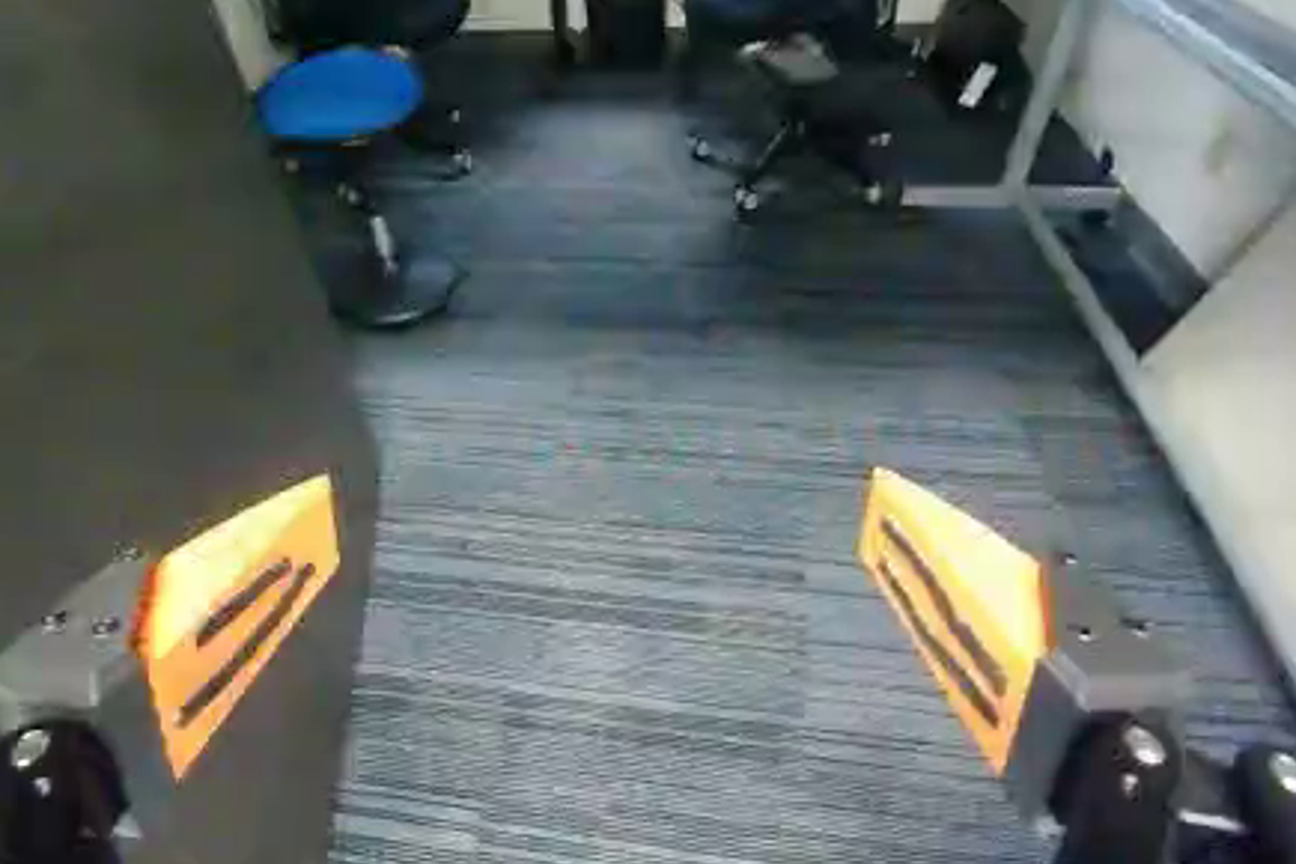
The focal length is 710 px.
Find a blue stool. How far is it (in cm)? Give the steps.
Pixel: (332, 105)
Opposite edges: (325, 53), (414, 322)
Size in pixels = sqrt((414 - 325)**2 + (322 - 53)**2) = 283 px
Physical size ~ 59.7 cm
Depth = focal length * physical size / size in pixels = 710 * 59.7 / 283 = 149.8 cm
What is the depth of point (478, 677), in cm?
104.4
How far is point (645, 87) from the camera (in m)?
2.736
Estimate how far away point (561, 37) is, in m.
2.916
